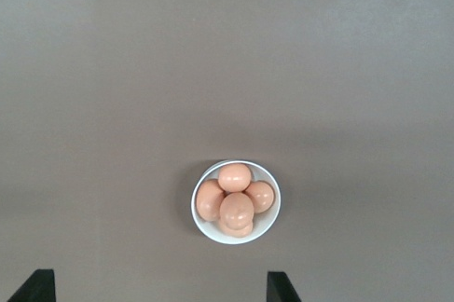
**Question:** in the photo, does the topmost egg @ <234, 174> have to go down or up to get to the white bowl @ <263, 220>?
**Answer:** down

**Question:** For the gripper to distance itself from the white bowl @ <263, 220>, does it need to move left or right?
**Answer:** left

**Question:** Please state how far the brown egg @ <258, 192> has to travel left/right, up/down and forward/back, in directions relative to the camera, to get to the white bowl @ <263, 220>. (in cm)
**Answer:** right by 1.0 cm / down by 4.1 cm / forward by 2.0 cm

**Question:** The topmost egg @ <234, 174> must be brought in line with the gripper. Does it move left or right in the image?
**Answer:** left

